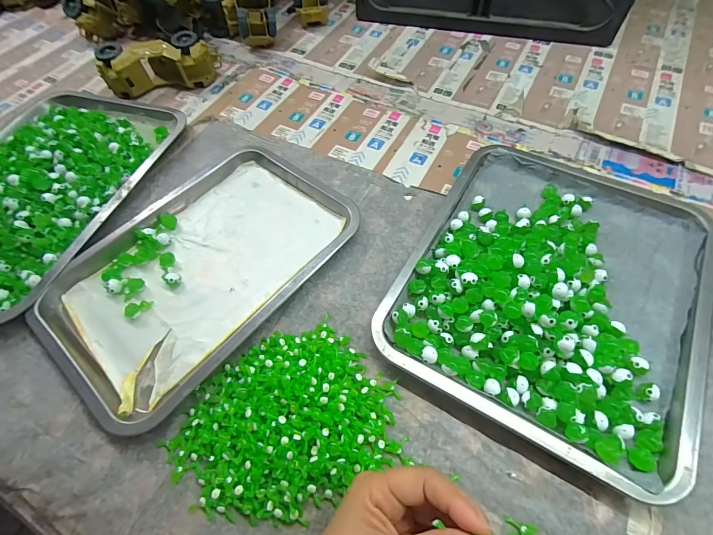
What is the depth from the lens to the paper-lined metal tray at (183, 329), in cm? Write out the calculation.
Opposite edges: (82, 401), (312, 177)
Real span across the line of sight ≈ 34.8 cm
Span in pixels = √((312 − 82)² + (401 − 177)²) = 321 px
Focal length ≈ 350 px
Depth = focal length × real span / span in pixels = 350 × 34.8 / 321 = 37.9 cm
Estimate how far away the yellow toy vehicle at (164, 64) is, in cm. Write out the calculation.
Opposite edges: (99, 75), (218, 55)
Real span across the line of sight ≈ 18.9 cm
Span in pixels = √((218 − 99)² + (75 − 55)²) = 121 px
Depth = focal length × real span / span in pixels = 350 × 18.9 / 121 = 54.7 cm
